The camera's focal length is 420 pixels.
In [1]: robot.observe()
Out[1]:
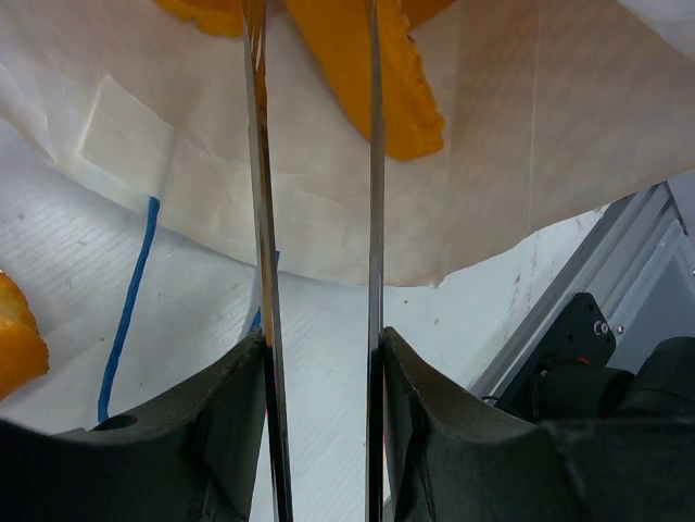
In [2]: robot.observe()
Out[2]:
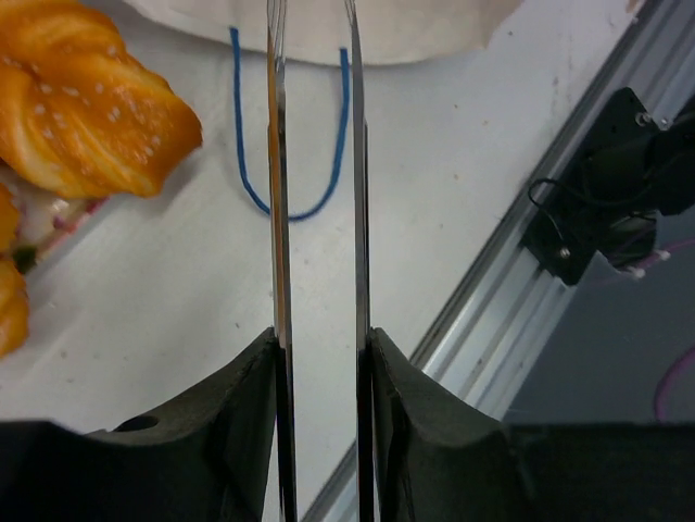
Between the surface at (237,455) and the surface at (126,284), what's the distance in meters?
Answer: 0.212 meters.
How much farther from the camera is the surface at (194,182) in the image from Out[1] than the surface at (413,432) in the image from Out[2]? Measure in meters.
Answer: 0.173 meters.
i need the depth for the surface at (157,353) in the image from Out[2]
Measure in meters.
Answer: 0.257 meters.
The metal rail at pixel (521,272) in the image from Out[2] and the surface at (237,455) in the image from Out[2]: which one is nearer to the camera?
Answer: The surface at (237,455) in the image from Out[2].
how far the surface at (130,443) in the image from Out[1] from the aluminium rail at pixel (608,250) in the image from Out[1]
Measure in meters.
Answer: 0.473 meters.
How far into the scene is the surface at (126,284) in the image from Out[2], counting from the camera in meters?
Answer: 0.251 meters.
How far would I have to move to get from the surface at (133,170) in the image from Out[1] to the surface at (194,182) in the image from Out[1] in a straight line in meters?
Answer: 0.046 meters.
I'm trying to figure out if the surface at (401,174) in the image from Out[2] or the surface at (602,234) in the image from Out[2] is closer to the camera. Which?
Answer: The surface at (401,174) in the image from Out[2].
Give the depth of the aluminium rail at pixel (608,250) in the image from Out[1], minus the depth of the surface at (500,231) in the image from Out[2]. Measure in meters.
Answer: 0.063 meters.
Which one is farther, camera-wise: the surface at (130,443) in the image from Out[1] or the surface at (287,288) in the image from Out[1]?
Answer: The surface at (287,288) in the image from Out[1].
